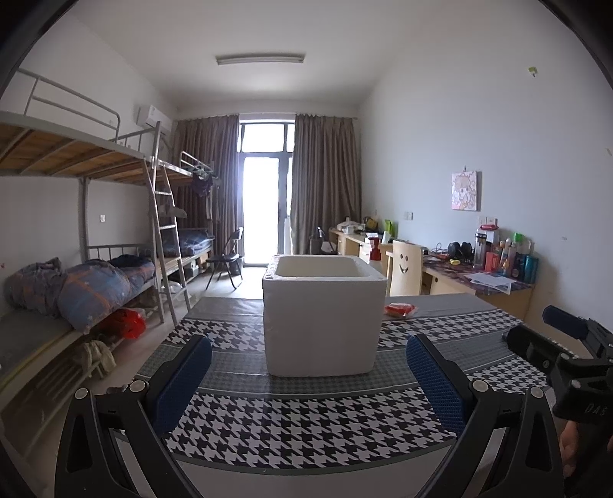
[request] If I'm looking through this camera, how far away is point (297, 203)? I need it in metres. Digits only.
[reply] 3.79
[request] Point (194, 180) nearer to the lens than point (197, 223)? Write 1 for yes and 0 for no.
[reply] 1
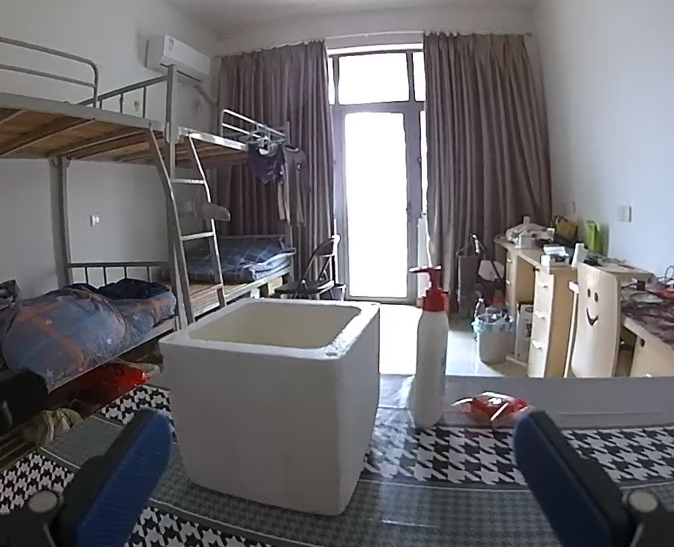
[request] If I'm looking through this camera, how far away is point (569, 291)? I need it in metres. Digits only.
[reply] 1.69
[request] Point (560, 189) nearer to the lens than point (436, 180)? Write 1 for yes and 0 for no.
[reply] 1
